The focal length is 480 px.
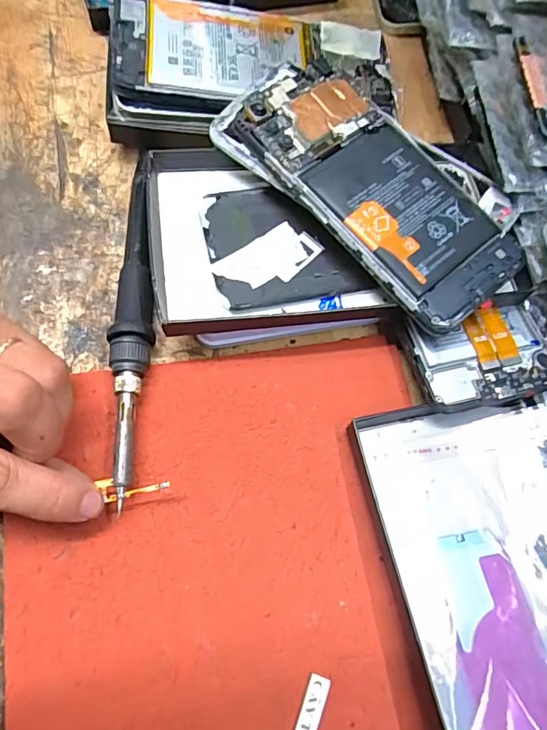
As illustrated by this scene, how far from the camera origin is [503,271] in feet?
0.762

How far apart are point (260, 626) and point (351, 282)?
168 mm

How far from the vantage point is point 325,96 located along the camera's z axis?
252 mm

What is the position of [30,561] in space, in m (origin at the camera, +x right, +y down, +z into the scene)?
(-0.105, 0.085, 0.209)

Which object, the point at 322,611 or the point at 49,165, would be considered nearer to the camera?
the point at 322,611

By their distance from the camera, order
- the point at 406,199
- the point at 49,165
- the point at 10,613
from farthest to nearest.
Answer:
the point at 49,165 → the point at 406,199 → the point at 10,613

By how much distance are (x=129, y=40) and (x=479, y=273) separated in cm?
22.6

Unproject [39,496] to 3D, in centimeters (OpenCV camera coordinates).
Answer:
(-8.9, 5.0, 18.3)

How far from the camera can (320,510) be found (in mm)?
231

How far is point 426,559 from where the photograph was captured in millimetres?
218

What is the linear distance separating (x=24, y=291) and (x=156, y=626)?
17.7cm

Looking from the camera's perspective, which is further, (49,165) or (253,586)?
(49,165)

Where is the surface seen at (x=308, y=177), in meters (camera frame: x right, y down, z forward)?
(0.017, -0.093, 0.238)

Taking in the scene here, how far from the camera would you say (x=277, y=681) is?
0.677 feet

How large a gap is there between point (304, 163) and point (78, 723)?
0.269 metres

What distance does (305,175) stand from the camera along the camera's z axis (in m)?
0.239

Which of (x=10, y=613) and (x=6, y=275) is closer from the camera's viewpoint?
(x=10, y=613)

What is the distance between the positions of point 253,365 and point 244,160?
10.8 cm

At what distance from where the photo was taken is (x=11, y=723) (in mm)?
194

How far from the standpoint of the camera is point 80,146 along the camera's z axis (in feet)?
0.933

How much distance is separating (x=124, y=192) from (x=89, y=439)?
0.144 metres

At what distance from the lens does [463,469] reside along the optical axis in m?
0.234

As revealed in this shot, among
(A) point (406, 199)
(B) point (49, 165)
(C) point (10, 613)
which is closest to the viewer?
(C) point (10, 613)
